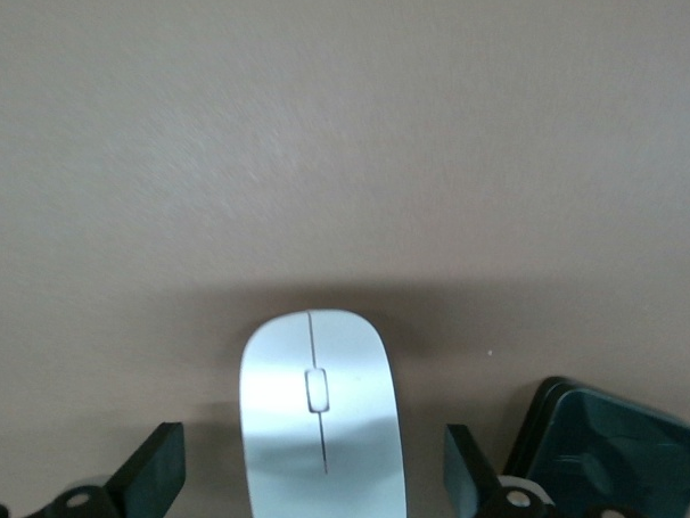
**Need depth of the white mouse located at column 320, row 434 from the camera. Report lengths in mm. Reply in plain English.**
The distance from the camera to the white mouse located at column 320, row 434 is 160 mm.

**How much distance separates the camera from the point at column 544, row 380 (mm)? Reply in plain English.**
The camera is separated from the point at column 544, row 380 by 191 mm.

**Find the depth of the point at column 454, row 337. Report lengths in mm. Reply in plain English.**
The depth at the point at column 454, row 337 is 185 mm.

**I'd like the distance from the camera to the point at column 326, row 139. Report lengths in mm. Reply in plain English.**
Looking through the camera, the point at column 326, row 139 is about 174 mm away.

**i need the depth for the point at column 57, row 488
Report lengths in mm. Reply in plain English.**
Relative to the camera, the point at column 57, row 488 sits at a depth of 176 mm.

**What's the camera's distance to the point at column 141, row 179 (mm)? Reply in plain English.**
The point at column 141, row 179 sits 170 mm from the camera.

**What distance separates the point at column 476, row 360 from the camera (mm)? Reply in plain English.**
The depth of the point at column 476, row 360 is 186 mm.

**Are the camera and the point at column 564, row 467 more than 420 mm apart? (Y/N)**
N

